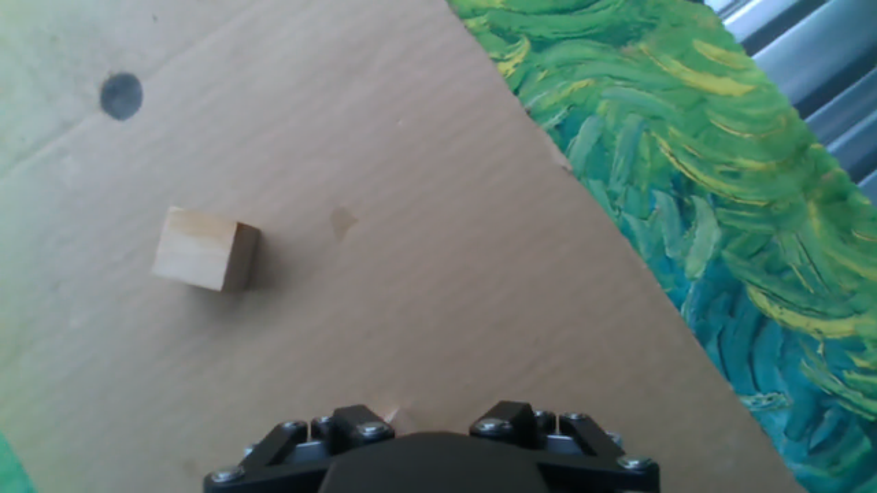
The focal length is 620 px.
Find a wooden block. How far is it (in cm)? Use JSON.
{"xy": [206, 244], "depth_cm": 26.1}
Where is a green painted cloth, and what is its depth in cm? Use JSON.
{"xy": [737, 210], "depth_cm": 29.8}
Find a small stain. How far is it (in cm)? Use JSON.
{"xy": [124, 89], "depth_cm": 29.9}
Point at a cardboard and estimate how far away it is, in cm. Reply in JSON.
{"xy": [330, 122], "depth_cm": 29.7}
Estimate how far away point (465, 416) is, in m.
0.284
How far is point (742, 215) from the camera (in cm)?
29.8
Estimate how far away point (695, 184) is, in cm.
29.9
